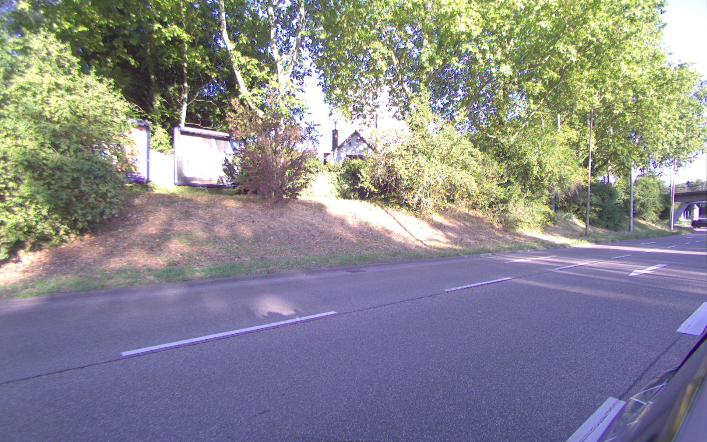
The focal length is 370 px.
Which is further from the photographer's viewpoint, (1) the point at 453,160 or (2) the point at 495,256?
(1) the point at 453,160

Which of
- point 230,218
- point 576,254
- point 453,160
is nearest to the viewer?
point 230,218

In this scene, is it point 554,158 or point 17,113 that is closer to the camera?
point 17,113

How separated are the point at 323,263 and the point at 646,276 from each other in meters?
8.82

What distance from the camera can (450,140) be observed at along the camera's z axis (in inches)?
736

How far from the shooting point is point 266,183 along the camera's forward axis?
14.7 metres

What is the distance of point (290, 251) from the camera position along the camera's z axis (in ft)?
40.6

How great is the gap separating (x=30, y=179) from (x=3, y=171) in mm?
530

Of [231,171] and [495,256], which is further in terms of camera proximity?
[231,171]

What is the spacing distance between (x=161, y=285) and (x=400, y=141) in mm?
13936

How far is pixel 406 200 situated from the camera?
21.7 m

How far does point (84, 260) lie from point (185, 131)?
36.5ft

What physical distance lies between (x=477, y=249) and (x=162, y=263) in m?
12.4

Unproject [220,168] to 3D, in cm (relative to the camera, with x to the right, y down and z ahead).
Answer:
(-701, -256, 2002)

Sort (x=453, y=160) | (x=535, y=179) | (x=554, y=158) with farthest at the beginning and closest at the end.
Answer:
(x=535, y=179) > (x=554, y=158) > (x=453, y=160)

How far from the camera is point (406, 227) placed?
61.0 feet

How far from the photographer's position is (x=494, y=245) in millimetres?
18338

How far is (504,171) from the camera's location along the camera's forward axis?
2617 cm

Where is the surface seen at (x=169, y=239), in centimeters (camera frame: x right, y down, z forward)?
(-553, 68, 1128)

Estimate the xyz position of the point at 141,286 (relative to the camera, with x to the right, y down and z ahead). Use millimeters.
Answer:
(-4243, 1379, 7483)

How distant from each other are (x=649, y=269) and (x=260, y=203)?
13833 mm

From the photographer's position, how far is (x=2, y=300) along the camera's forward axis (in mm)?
6145

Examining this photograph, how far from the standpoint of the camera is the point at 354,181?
25.9 meters
